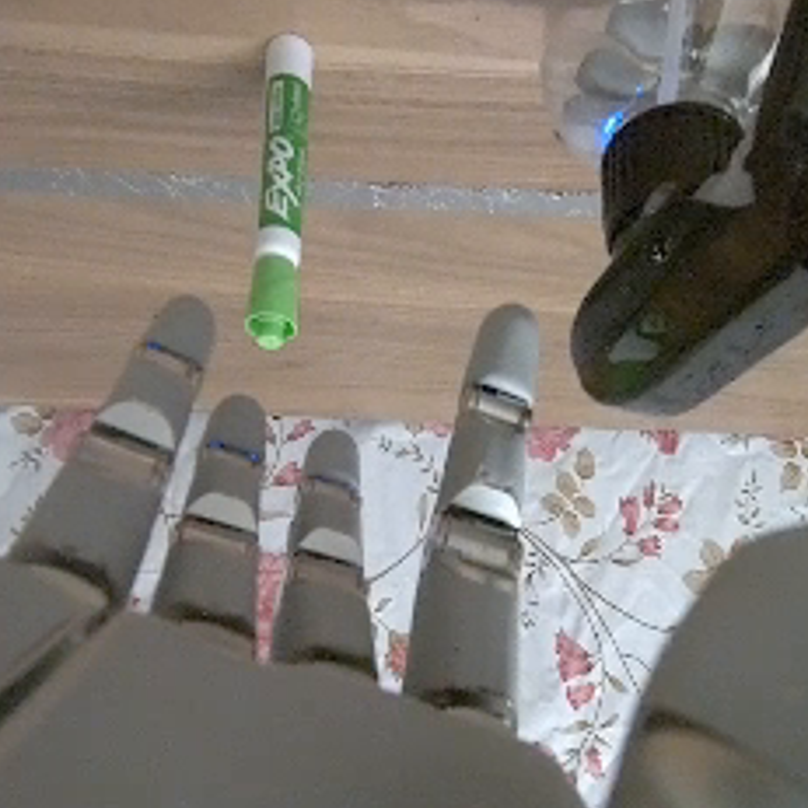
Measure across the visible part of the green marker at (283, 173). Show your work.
Real size ≈ 12.1 cm
Endpoints: (270, 348), (294, 38)
Size in the image = √((294 − 270)² + (348 − 38)²) = 311 px
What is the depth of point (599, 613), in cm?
61.9
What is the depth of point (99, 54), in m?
0.311
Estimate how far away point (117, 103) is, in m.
0.334
